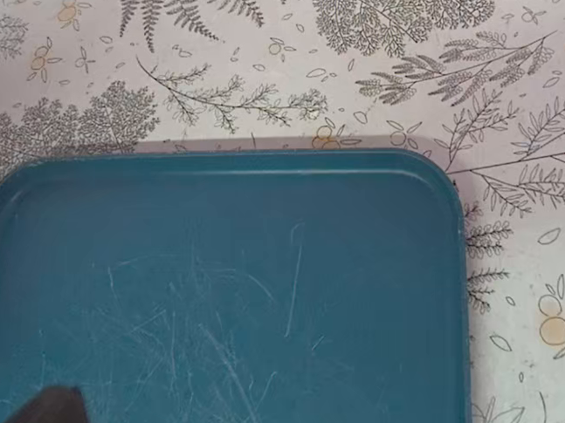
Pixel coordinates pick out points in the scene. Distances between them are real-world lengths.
Point [87, 289] and point [33, 129] sit about 0.11 meters from each other.
Point [86, 3] and point [533, 415] sit about 0.35 meters from each other.
Point [170, 85] and point [238, 296] sit about 0.13 meters from each other.
The distance from the camera to point [87, 289] is 0.34 meters.
From where the picture was taken, point [533, 415] is about 0.26 meters away.
Point [33, 129] sits 0.39 meters from the camera.
From the viewpoint of this photo, point [86, 3] is 0.41 meters away.
